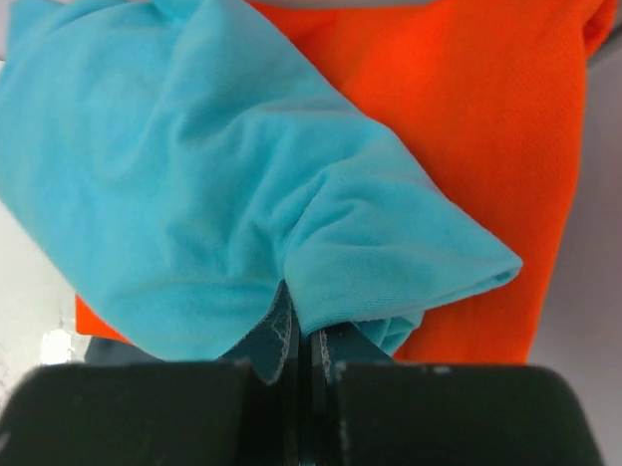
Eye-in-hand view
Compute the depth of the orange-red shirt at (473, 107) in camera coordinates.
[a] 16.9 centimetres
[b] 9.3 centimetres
a
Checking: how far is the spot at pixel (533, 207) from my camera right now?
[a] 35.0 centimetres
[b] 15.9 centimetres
b
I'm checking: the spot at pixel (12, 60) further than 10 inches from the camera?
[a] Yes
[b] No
b
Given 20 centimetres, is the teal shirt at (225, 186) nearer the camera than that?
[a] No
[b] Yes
b
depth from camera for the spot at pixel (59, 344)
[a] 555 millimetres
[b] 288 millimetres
b
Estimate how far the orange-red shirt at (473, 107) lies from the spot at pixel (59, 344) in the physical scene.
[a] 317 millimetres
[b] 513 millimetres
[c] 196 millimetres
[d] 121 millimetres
a
